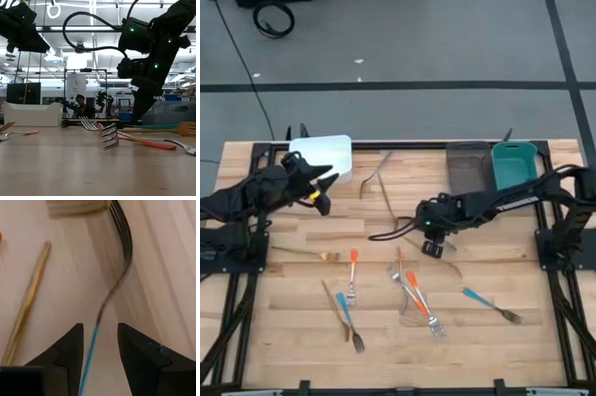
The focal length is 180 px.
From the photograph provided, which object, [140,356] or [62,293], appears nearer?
[140,356]

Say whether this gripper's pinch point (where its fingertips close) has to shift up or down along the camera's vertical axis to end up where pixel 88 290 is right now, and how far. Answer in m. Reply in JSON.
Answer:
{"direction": "up", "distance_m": 0.025}

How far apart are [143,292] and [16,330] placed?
0.100 meters

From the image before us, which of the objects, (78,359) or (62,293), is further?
(62,293)

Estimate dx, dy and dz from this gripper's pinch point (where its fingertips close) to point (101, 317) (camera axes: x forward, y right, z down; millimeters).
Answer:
(25, -1, -5)

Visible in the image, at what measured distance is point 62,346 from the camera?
0.236ft

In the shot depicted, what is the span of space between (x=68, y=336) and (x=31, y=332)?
57 millimetres

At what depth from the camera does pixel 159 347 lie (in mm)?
75

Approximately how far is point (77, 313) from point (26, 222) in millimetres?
80

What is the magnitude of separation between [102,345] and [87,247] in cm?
7.6

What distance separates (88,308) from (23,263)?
0.194 feet

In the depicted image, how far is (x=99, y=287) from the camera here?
13.6 centimetres

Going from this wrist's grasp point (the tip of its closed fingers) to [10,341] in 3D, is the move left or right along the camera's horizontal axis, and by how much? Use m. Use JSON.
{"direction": "left", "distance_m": 0.066}

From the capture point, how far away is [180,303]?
14.5cm

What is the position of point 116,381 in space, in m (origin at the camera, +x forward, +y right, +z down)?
(0.132, 0.014, 0.062)

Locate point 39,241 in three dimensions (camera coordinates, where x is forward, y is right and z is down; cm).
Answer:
(13.2, -4.5, -4.3)

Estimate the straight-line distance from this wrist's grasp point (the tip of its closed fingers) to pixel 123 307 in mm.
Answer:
35

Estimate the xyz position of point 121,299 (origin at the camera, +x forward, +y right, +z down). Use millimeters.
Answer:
(138, 18, 1)

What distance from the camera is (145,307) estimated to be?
0.141 m

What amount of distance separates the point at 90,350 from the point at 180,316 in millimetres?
77

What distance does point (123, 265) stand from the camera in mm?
141

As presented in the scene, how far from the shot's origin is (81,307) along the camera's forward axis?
133 mm

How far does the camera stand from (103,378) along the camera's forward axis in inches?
5.15

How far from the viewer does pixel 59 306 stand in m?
0.130
